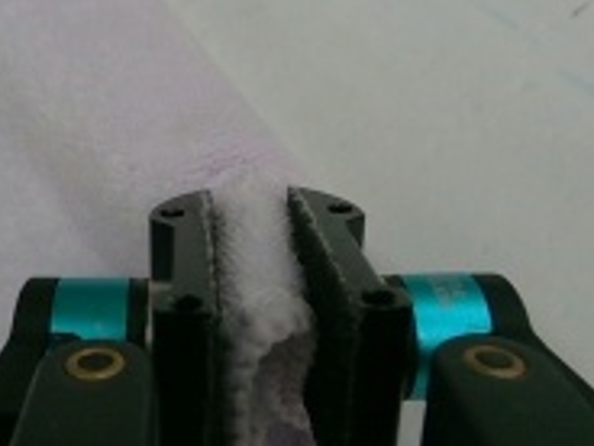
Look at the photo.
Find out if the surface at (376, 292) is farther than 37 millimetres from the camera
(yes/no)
Yes

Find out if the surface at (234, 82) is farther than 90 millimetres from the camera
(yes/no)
Yes

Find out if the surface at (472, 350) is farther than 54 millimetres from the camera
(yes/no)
Yes

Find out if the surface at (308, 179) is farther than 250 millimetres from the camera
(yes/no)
No

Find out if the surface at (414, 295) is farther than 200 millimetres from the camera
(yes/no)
No

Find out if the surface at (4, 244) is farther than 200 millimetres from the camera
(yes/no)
No

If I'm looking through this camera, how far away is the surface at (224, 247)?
98 millimetres

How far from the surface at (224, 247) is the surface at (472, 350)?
38 millimetres

